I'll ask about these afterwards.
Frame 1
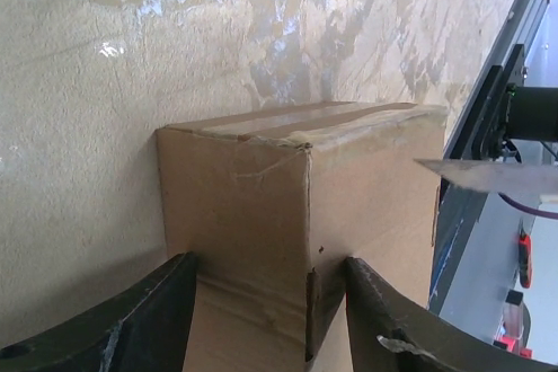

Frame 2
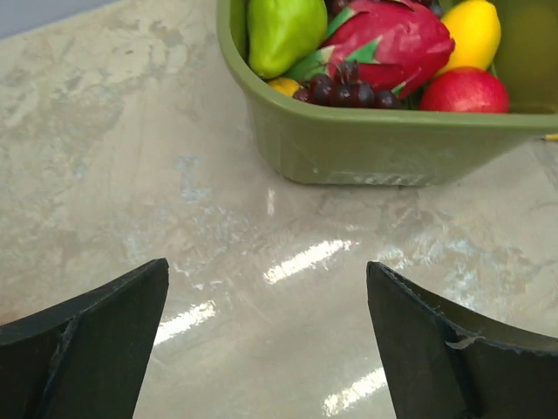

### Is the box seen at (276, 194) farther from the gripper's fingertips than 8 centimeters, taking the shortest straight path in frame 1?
No.

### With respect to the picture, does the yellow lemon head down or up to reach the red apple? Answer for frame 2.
Down.

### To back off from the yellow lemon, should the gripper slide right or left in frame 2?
Left.

